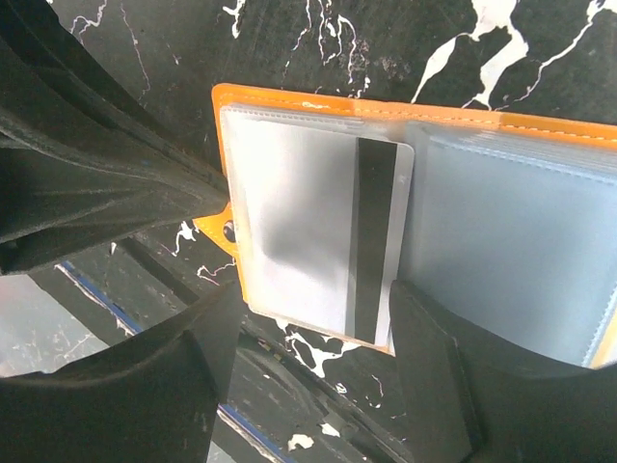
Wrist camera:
The scene depth at the credit card at (297, 222) is 0.155 m.
The scene depth at the card holder at (577, 135) is 0.105 m.
From the viewpoint of this photo, the point at (498, 432) is 0.061 m away.
The point at (121, 81) is at a depth of 0.182 m.
The camera sees the point at (561, 128) at a depth of 0.106 m.
